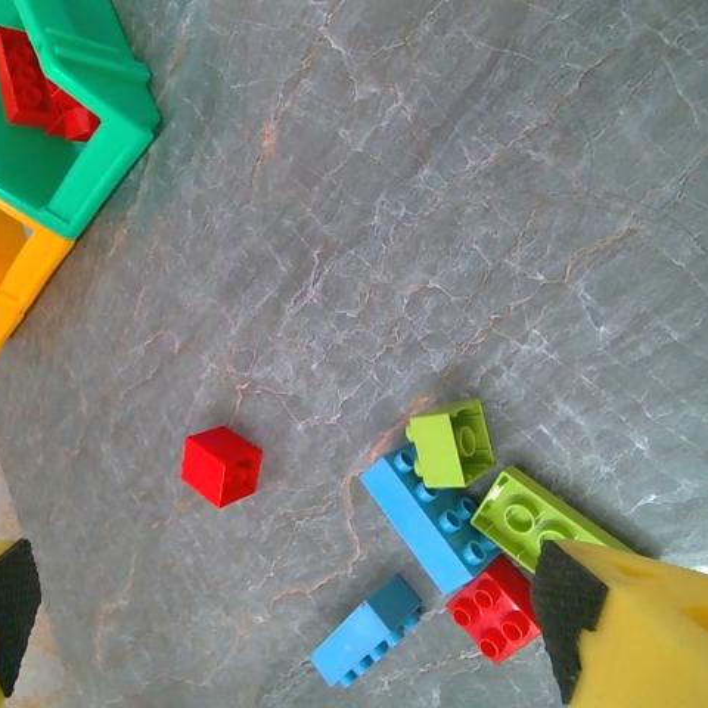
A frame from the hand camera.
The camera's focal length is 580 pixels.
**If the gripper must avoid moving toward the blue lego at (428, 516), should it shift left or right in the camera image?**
left

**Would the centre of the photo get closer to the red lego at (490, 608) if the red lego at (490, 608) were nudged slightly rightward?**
no

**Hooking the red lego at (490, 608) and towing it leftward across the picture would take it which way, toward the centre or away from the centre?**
toward the centre

